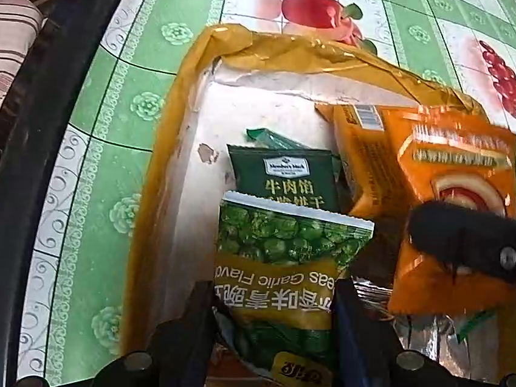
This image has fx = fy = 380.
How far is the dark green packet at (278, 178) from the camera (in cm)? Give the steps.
Real size ≈ 4.8 cm
Endpoints: (234, 176), (336, 181)
Apparent size = sqrt((336 - 234)^2 + (181 - 176)^2) = 102 px
Depth = focal length * real size / apparent size = 380 * 4.8 / 102 = 17.9 cm
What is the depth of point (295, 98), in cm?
22.5
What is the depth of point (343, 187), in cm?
17.7
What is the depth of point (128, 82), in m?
0.209
